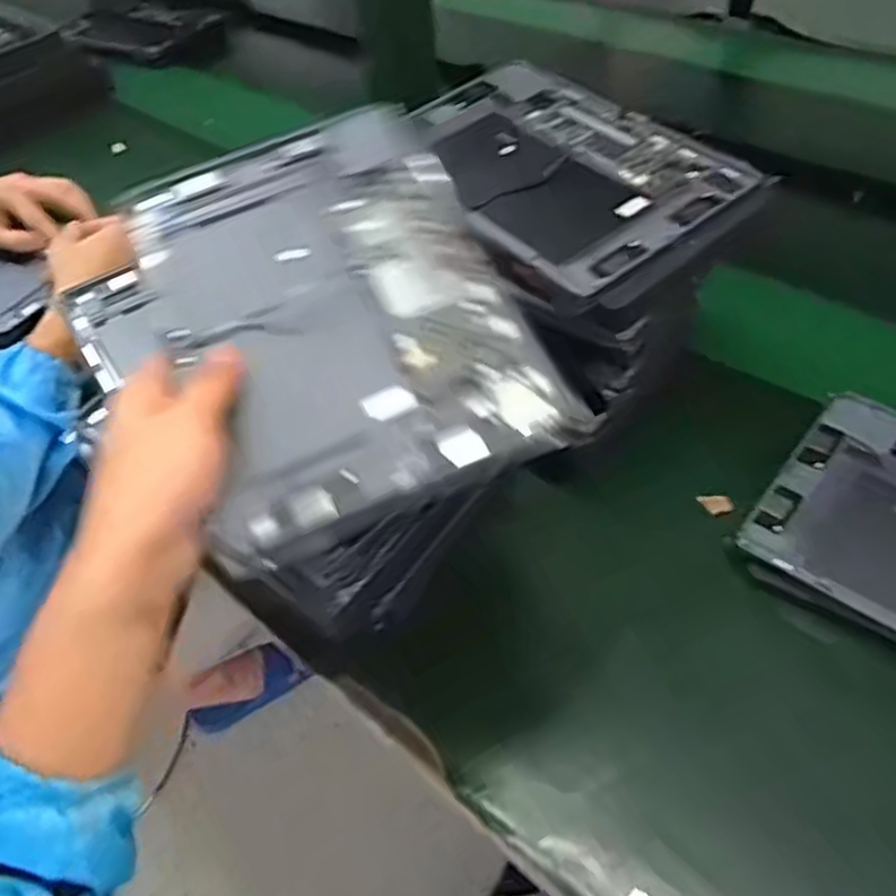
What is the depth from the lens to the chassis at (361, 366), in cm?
43.1
